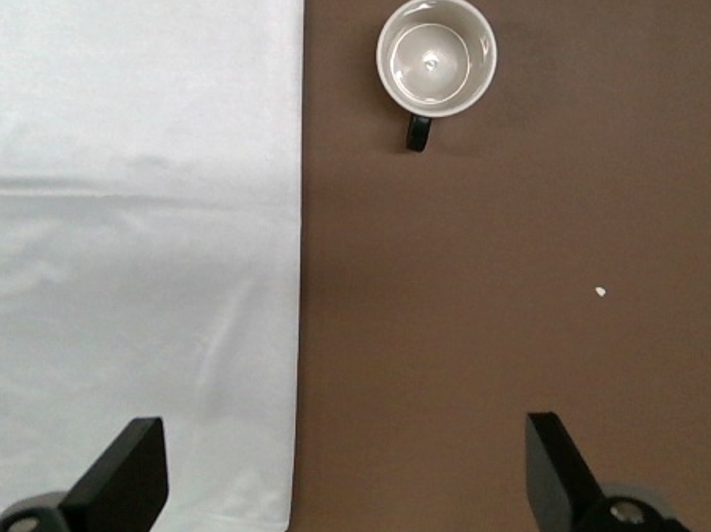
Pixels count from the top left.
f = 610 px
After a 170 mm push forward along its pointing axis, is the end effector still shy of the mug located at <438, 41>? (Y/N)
Y

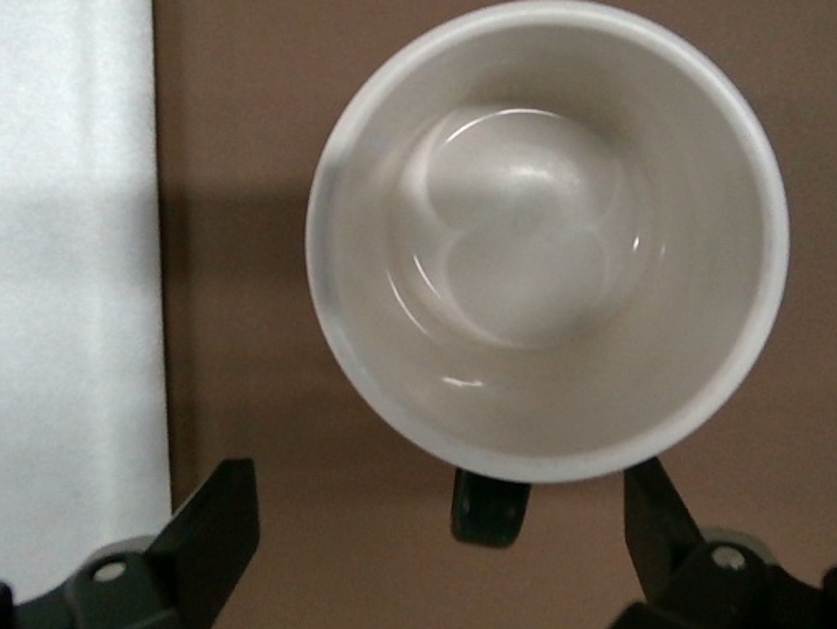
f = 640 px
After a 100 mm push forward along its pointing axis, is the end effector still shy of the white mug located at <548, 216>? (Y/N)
N

